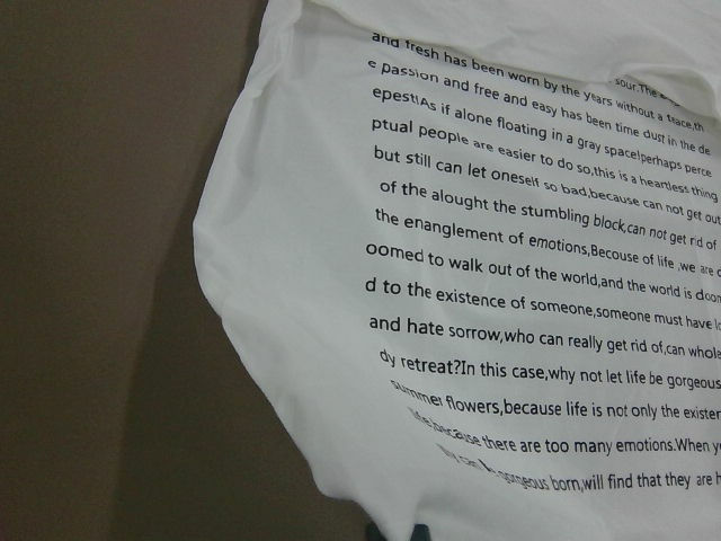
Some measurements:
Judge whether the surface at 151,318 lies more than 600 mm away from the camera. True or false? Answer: false
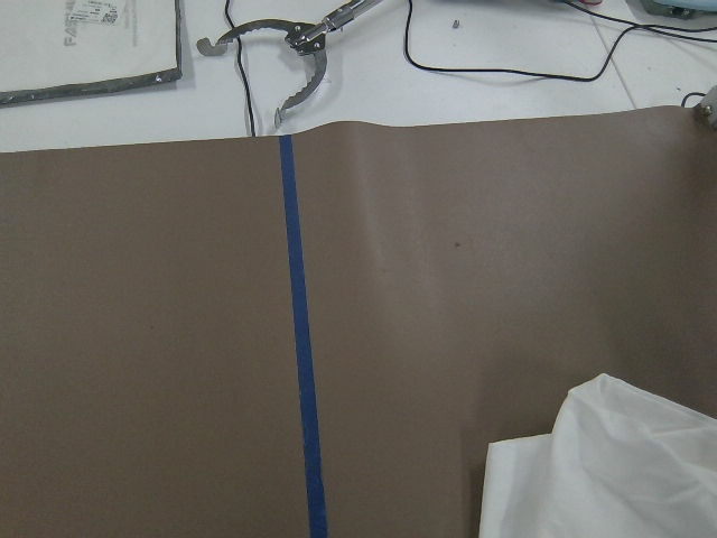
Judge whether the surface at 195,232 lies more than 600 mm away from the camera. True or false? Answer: false
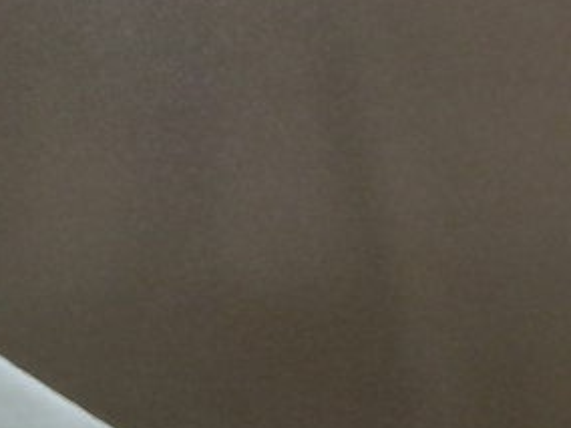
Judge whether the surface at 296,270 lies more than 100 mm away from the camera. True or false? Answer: true
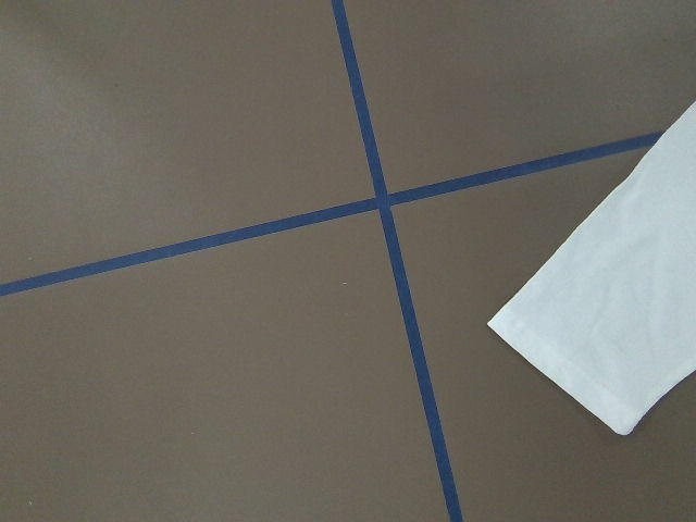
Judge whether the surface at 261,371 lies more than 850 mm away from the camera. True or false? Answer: false
